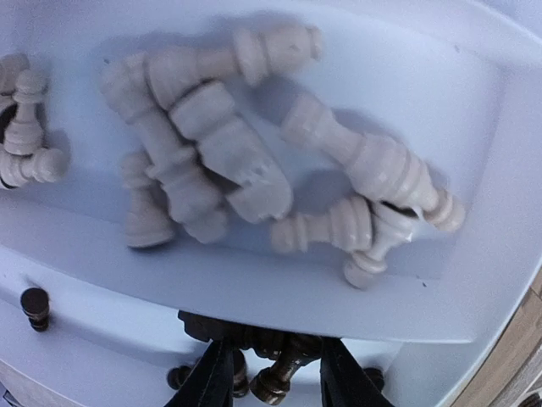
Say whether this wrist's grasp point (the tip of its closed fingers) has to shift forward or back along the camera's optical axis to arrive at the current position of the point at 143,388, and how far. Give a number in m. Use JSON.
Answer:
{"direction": "forward", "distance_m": 0.022}

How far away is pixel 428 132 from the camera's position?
0.254ft

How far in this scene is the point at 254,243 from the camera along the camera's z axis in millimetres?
93

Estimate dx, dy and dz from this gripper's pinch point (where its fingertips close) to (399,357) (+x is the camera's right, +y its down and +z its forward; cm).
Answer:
(5.4, 1.5, 1.6)

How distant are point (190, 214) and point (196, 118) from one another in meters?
0.026

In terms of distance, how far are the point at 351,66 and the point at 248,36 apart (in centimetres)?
2.8

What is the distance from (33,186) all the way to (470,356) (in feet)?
0.552

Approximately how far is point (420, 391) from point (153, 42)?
14.8 centimetres

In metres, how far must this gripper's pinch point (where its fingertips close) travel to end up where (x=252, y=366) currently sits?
0.029

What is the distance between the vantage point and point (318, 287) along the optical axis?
0.089 meters

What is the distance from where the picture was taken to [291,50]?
0.213 ft

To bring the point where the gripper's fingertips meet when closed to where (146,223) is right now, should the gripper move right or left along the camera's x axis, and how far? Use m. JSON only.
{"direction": "left", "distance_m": 0.038}

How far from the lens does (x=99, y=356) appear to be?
0.404ft

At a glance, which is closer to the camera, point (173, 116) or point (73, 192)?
point (173, 116)

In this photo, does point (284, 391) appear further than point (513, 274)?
Yes

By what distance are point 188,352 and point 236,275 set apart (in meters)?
0.061

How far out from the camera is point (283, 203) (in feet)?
0.256

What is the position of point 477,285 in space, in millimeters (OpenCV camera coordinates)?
(65, 26, 77)

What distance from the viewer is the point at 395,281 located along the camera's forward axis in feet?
0.308

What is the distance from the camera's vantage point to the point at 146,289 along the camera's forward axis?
0.078m

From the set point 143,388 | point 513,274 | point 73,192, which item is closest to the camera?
point 513,274

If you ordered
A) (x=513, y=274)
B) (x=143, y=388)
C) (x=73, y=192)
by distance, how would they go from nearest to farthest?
1. (x=513, y=274)
2. (x=73, y=192)
3. (x=143, y=388)

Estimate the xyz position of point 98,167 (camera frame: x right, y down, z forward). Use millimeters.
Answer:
(-58, -12, 89)

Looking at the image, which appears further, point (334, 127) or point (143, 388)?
point (143, 388)

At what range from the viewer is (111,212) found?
0.095 m

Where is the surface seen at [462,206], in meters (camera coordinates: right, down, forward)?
(0.060, 0.001, 0.081)

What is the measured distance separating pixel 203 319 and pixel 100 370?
0.279 ft
